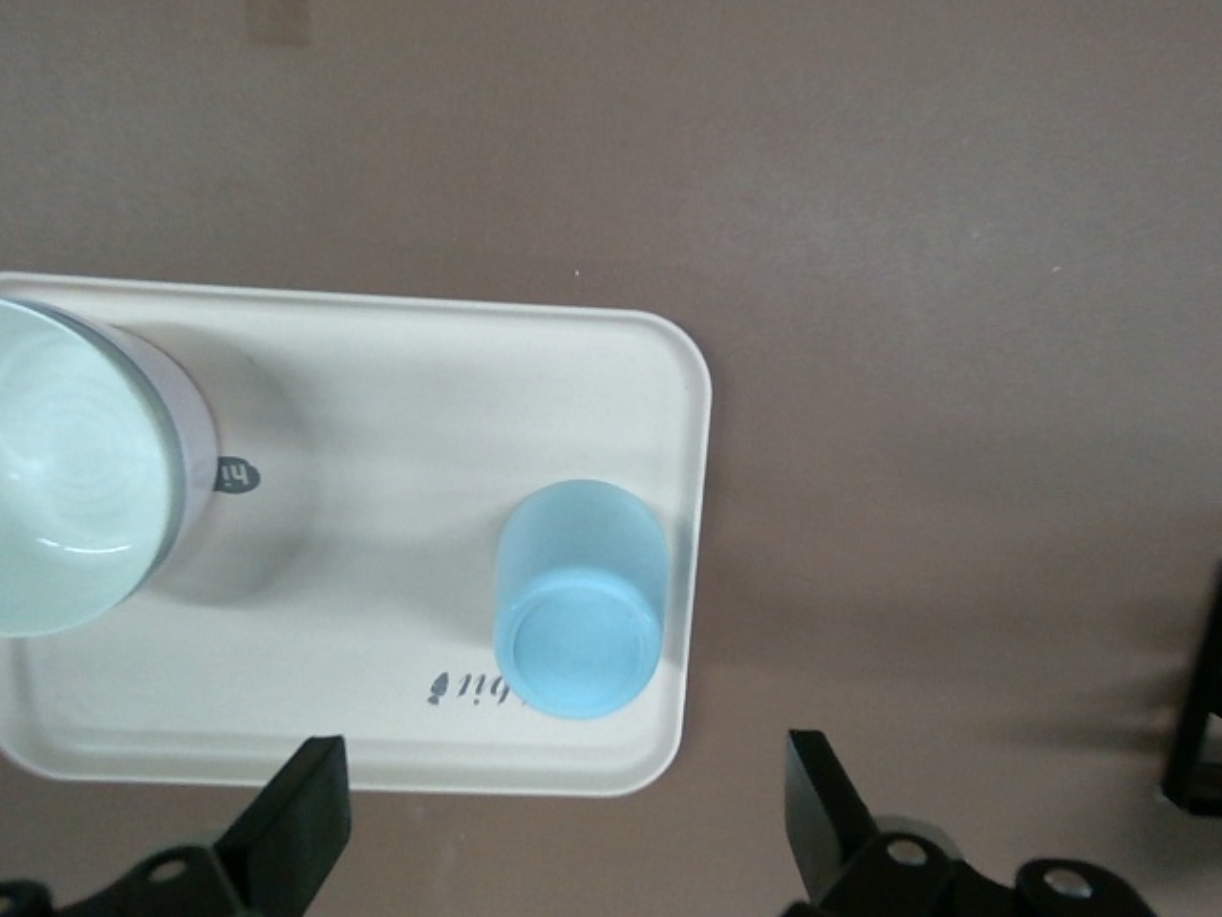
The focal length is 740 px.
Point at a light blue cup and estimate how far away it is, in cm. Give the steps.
Pixel: (583, 558)
Edge pixels: (498, 596), (666, 601)
Span in pixels = √((666 - 498)² + (601 - 596)²) = 168 px
Real span ≈ 5.9 cm
Depth = focal length · real span / span in pixels = 740 · 5.9 / 168 = 26.0 cm
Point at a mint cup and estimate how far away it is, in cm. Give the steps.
Pixel: (107, 434)
Edge pixels: (108, 327), (108, 608)
Span in pixels = 608 - 327 = 281 px
Real span ≈ 10.1 cm
Depth = focal length · real span / span in pixels = 740 · 10.1 / 281 = 26.6 cm
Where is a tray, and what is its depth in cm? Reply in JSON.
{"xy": [388, 425], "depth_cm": 30.8}
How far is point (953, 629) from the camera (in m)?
0.339
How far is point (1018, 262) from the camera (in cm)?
30.4
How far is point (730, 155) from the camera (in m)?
0.290
